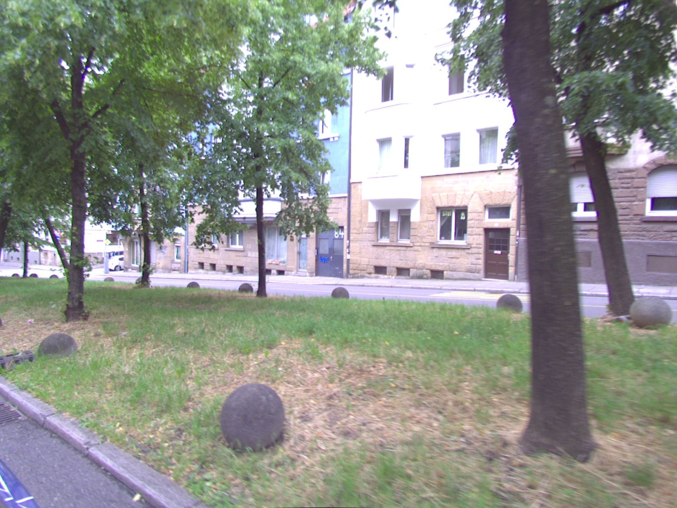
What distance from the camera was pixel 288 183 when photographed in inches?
349

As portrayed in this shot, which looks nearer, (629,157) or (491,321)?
(491,321)

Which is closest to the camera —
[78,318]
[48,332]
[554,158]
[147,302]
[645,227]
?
[554,158]

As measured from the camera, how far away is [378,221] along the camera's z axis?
21604 mm

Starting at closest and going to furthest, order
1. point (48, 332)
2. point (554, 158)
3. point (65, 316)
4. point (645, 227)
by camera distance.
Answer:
1. point (554, 158)
2. point (48, 332)
3. point (65, 316)
4. point (645, 227)

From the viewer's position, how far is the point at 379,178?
786 inches

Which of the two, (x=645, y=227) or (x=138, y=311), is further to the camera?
(x=645, y=227)

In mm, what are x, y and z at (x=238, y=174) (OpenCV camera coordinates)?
(-2405, -1850, 9993)

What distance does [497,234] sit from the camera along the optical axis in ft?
63.9

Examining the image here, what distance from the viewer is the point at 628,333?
16.9 feet

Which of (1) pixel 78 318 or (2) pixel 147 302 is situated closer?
(1) pixel 78 318

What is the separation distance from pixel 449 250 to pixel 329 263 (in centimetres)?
716

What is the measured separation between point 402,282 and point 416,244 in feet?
7.27

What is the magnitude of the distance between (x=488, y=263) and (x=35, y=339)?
630 inches

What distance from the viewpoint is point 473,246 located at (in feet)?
60.0

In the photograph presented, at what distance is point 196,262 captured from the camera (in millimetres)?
31688

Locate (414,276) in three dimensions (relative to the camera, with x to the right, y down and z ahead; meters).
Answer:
(3.59, 1.04, 20.08)

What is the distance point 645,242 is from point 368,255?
11351 mm

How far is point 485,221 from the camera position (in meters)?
17.9

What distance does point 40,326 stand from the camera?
7902mm

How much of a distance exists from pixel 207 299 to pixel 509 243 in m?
12.4

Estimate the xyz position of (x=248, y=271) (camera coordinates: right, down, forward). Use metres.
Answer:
(-5.99, 1.16, 27.86)

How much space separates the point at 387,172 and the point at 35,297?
14.5 meters
